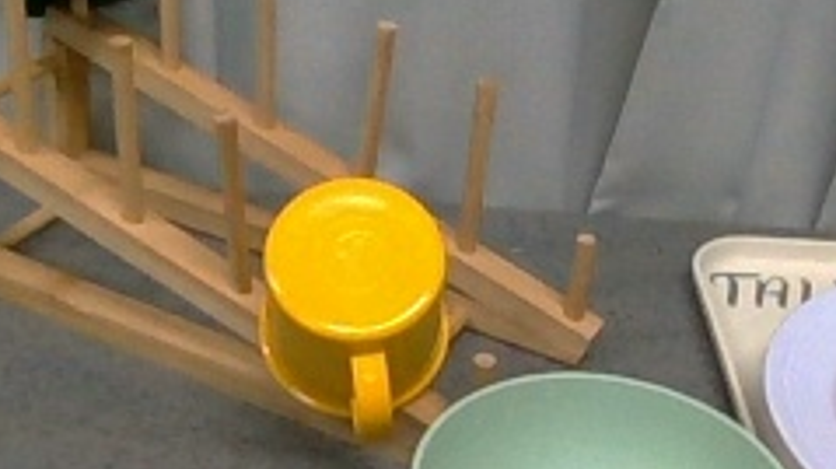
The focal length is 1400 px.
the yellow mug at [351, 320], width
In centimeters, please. 6.6
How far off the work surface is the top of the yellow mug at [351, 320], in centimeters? 11.9
